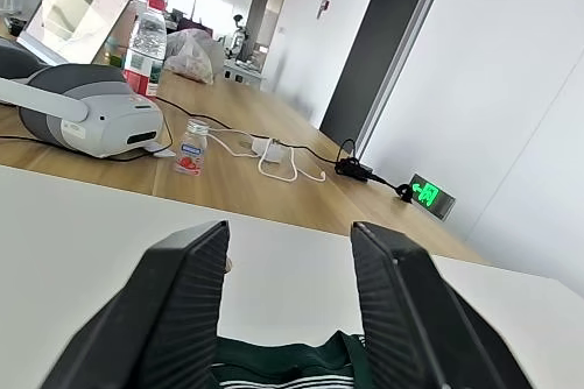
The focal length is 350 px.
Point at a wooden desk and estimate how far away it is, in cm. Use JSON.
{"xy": [275, 189], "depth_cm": 61.4}
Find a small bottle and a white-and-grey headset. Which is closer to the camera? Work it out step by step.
Small bottle: pixel (194, 146), depth ≈ 51.3 cm
White-and-grey headset: pixel (65, 107), depth ≈ 39.5 cm
Compare the depths: 39.5 < 51.3
Closer to the camera: white-and-grey headset
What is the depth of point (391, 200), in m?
0.828
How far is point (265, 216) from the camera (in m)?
0.502
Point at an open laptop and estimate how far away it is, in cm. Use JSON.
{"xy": [77, 13], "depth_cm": 79.9}
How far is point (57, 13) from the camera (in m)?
0.828
